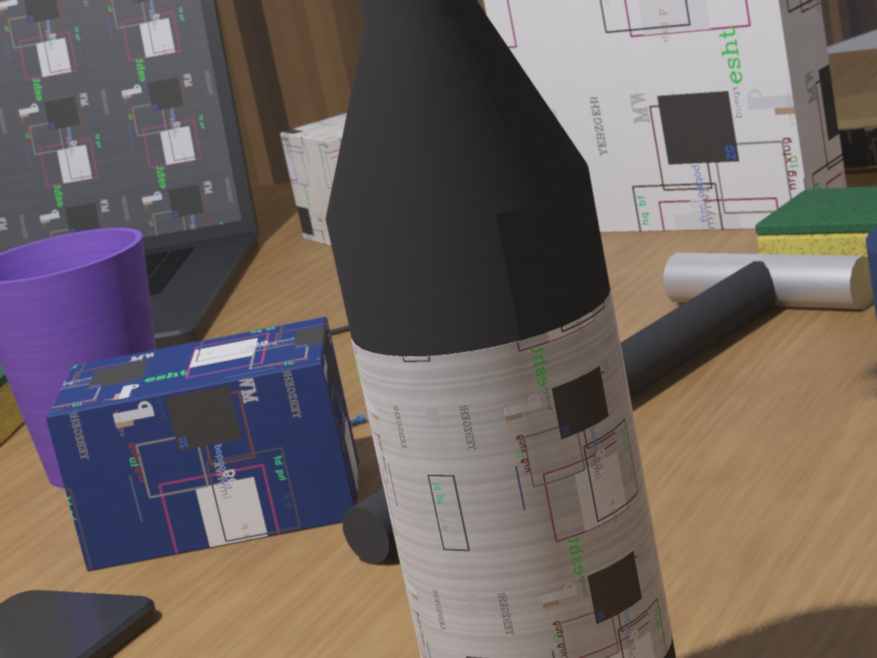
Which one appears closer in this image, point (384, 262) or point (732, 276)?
point (384, 262)

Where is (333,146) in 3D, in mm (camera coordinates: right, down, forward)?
(-69, -119, 1288)

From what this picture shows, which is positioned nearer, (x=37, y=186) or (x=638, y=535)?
(x=638, y=535)

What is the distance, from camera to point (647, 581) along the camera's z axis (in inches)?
22.53

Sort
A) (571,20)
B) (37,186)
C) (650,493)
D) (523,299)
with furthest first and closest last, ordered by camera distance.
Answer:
(37,186)
(571,20)
(650,493)
(523,299)

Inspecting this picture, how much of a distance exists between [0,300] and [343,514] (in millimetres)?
203

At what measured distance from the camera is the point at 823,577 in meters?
0.70

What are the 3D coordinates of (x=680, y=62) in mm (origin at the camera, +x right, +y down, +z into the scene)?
(142, -156, 1153)

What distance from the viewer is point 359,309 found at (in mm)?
548

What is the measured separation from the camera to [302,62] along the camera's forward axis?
4.66 meters

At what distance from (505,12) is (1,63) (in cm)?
38.4

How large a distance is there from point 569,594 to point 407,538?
50 mm

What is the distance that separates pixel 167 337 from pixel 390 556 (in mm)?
392

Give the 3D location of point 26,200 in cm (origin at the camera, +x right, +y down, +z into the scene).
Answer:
(-29.0, -9.0, 138.5)

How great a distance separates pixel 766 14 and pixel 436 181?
631 millimetres

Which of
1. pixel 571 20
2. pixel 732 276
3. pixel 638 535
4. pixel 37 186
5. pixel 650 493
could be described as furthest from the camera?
pixel 37 186

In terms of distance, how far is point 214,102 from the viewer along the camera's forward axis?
136.1 cm

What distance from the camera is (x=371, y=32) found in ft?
1.76

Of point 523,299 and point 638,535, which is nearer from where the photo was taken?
point 523,299

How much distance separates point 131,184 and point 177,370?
54.3 cm

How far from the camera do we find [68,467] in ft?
2.74

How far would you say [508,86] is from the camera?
0.53 m

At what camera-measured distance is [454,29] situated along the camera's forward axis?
20.87 inches
